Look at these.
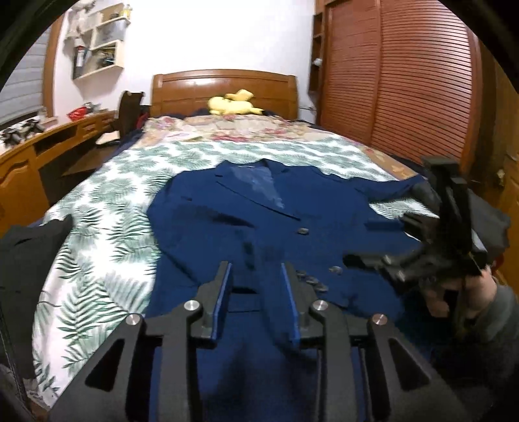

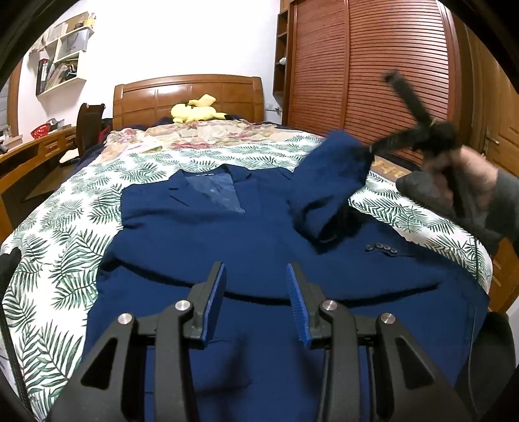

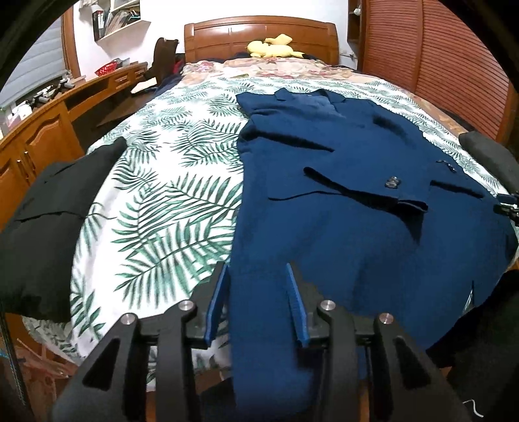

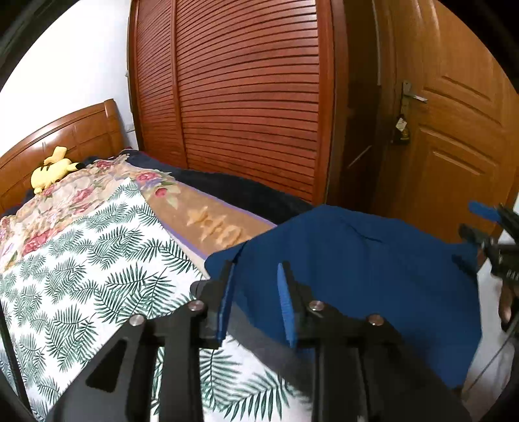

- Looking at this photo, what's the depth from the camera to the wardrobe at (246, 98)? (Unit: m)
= 0.523
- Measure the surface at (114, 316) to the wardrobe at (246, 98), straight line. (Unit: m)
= 0.657
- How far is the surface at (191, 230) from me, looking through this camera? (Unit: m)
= 0.471
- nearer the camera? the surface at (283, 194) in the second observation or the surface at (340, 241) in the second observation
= surface at (340, 241) in the second observation
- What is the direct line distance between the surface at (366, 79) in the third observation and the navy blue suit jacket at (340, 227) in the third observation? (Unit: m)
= 1.157
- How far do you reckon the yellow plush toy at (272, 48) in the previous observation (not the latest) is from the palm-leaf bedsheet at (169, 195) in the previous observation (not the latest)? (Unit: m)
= 1.706
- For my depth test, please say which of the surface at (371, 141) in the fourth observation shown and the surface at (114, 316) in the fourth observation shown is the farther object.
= surface at (371, 141) in the fourth observation shown
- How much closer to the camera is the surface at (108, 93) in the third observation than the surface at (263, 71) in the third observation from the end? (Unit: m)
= 0.829
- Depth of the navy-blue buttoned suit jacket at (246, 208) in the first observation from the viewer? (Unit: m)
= 0.386
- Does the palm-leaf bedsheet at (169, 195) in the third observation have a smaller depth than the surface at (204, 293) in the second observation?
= no
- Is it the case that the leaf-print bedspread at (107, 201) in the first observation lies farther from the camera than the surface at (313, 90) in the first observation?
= no
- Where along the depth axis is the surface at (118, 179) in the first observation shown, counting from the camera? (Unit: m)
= 0.509
